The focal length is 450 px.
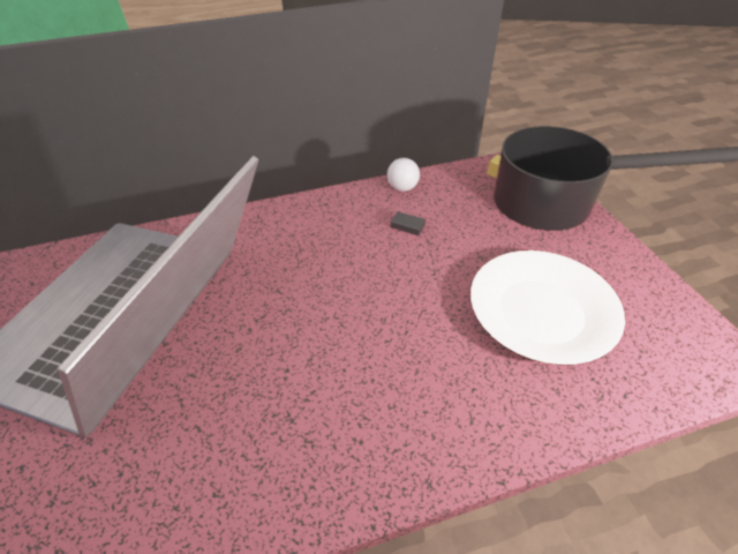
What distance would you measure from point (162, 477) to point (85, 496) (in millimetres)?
76

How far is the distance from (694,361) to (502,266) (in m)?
0.26

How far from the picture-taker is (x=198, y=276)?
60.0cm

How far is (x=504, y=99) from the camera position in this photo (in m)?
2.63

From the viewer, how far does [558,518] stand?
1098mm

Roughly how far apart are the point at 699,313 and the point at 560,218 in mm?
227

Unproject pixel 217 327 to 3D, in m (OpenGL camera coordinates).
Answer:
(-0.207, -0.069, -0.616)

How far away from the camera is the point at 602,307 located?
604 millimetres

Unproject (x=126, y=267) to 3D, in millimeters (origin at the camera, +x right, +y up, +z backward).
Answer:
(-369, 15, -685)

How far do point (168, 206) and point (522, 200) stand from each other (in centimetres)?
76.3

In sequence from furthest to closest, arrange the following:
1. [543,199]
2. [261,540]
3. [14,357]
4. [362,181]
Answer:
[362,181] → [543,199] → [14,357] → [261,540]

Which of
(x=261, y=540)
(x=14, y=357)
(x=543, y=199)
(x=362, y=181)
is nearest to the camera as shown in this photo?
(x=261, y=540)

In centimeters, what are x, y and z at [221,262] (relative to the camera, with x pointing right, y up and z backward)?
(-22.7, 2.2, -69.5)

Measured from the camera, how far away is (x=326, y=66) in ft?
2.99

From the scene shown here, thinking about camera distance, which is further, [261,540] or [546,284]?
[546,284]

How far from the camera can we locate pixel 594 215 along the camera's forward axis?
0.76 metres

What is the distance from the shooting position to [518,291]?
64.1 cm

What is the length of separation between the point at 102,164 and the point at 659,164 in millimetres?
1012

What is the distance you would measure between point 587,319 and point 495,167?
1.142 ft

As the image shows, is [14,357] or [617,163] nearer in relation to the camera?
[14,357]

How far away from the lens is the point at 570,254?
695mm

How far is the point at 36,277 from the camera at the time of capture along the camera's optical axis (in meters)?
0.69
